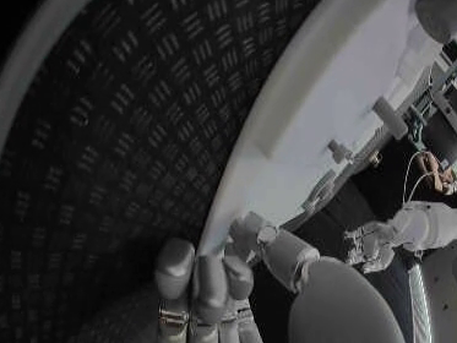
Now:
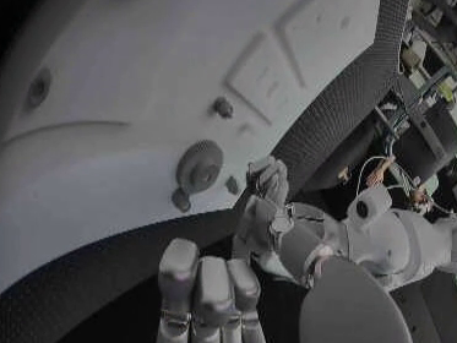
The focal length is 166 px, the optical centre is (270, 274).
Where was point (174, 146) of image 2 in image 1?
[320, 178]
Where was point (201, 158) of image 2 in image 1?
[329, 185]
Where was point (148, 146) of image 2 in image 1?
[314, 180]
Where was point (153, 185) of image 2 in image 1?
[301, 201]
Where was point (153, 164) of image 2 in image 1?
[309, 190]
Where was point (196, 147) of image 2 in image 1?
[327, 178]
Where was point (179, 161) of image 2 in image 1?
[316, 186]
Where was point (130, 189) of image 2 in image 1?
[294, 205]
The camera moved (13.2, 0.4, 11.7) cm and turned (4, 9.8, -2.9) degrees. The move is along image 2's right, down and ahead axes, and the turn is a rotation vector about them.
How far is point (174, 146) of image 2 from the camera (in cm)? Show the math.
Match in image 1: (320, 178)
Lens distortion: too large to triangulate
Estimated depth ≈ 12.5 cm
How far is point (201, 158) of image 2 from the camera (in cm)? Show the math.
Match in image 1: (329, 185)
Lens distortion: too large to triangulate
Estimated depth ≈ 15.3 cm
